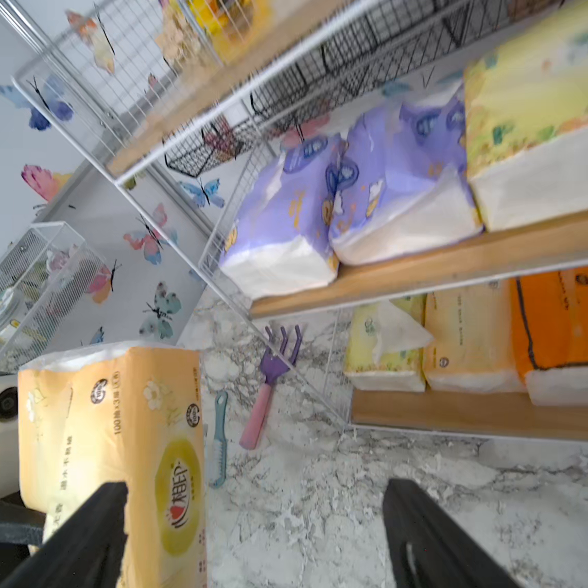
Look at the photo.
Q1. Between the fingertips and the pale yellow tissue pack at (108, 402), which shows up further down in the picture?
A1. The fingertips.

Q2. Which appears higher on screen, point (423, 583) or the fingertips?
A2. The fingertips.

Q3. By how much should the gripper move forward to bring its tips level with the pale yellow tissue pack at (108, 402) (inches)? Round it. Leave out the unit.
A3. 2

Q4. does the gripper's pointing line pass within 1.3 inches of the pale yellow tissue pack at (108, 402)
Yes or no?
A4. No.

